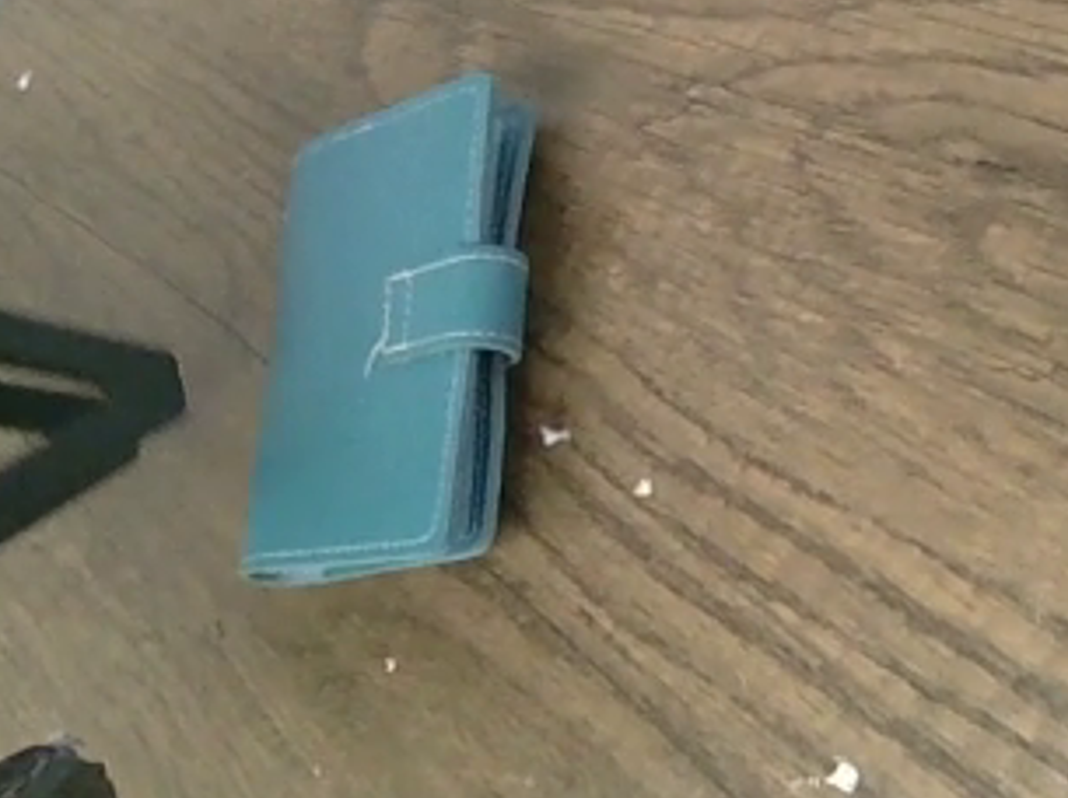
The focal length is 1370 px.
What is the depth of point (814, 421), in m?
0.249
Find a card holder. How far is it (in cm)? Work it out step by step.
Position in the image: (400, 327)
Edges: (368, 571), (428, 91)
Apparent size = √((428 − 368)² + (571 − 91)²) = 484 px
Actual size ≈ 10.5 cm
Depth = focal length × actual size ÷ apparent size = 1370 × 10.5 ÷ 484 = 29.7 cm
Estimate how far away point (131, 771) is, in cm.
33.4
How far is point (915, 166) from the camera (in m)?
0.252
